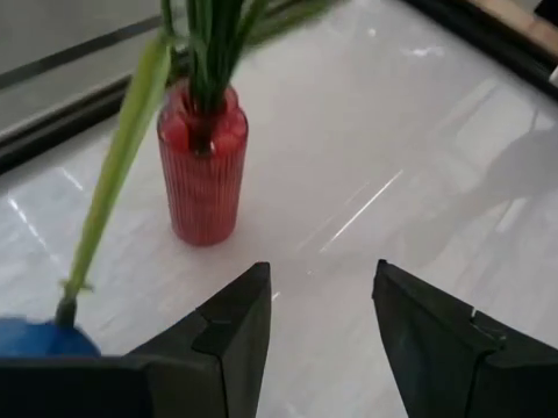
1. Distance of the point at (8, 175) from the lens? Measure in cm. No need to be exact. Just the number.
30
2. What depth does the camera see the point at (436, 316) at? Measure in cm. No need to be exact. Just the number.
7
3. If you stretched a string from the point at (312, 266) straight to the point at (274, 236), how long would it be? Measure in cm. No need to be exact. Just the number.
4
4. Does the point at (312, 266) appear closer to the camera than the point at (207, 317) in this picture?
no
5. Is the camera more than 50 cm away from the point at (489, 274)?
no
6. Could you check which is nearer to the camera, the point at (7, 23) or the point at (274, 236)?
point at (274, 236)
